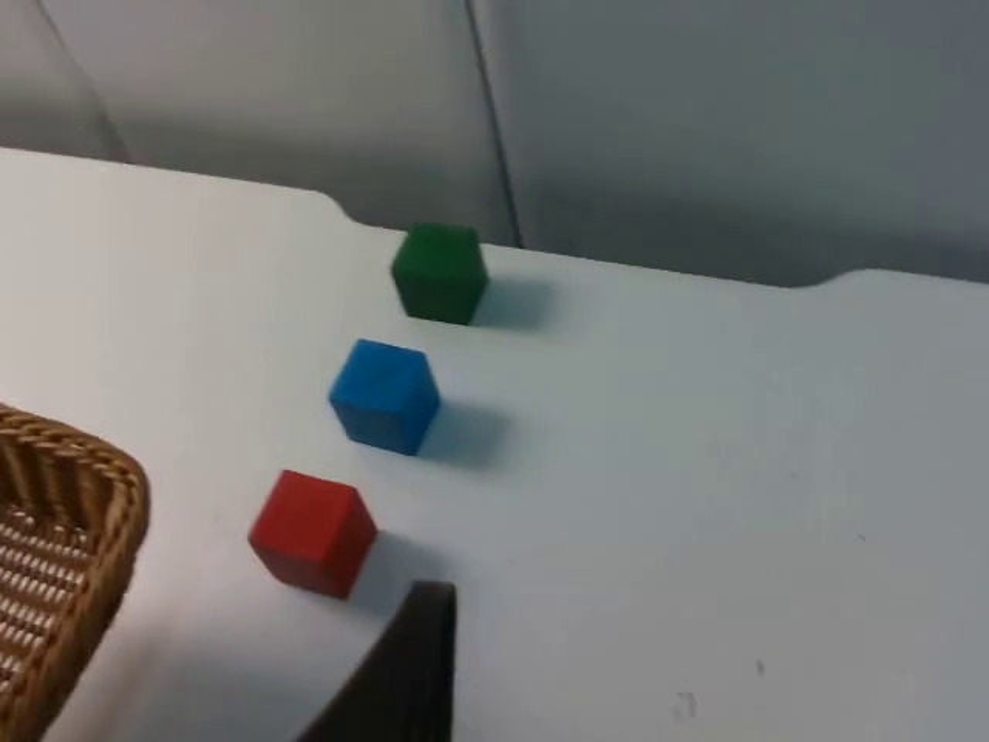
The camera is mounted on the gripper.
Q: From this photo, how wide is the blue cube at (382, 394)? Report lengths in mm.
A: 69
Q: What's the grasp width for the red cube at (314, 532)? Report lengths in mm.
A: 67
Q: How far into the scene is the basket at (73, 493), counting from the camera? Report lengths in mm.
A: 555
